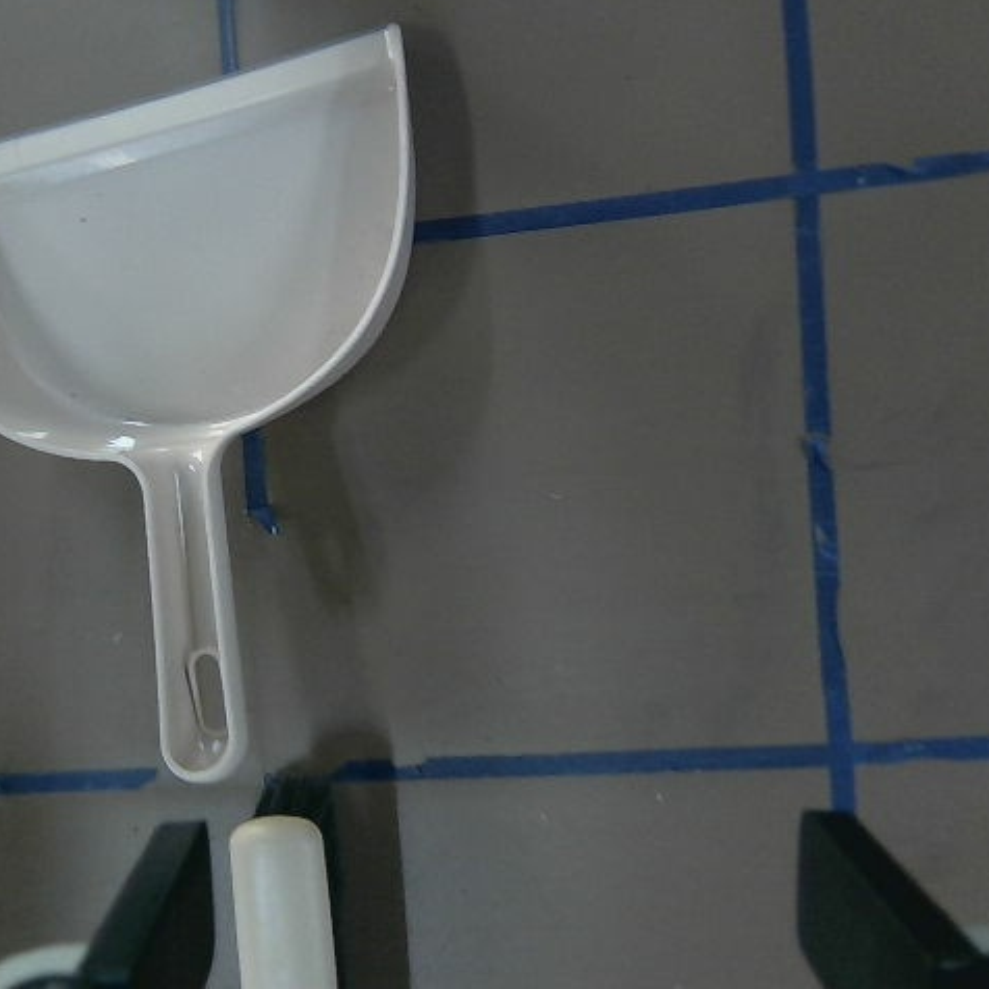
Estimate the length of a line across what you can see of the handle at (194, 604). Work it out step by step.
Real span: about 13.9 cm
Edge pixels: (175, 452), (216, 780)
Span in the image = sqrt((216 - 175)^2 + (780 - 452)^2) = 331 px
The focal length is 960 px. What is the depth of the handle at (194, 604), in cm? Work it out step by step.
Distance = focal length * real span / span in the image = 960 * 13.9 / 331 = 40.3 cm
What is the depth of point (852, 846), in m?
0.132
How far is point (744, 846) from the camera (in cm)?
41.6
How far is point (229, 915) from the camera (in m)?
0.453
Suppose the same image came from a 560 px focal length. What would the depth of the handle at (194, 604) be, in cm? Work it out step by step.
Distance = focal length * real span / span in the image = 560 * 13.9 / 331 = 23.5 cm
